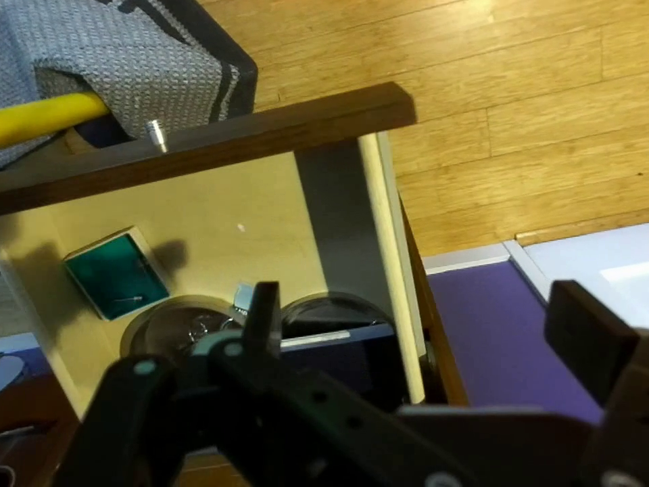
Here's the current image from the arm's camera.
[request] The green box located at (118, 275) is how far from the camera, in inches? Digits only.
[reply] 17.7
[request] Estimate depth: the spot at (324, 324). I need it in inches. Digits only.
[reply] 18.2
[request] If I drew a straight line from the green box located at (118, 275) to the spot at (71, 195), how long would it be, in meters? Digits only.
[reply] 0.157
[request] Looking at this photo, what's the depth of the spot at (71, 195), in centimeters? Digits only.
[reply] 30.8
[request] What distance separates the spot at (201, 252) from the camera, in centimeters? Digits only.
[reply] 44.7
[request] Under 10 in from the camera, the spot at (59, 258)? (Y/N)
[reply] N
